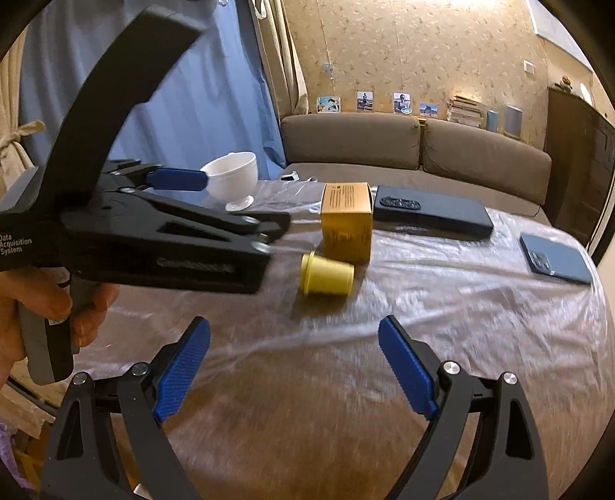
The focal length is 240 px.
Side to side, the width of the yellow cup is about 2.9 centimetres.
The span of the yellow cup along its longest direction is 4.4 centimetres.
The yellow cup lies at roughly 19.5 centimetres from the camera.
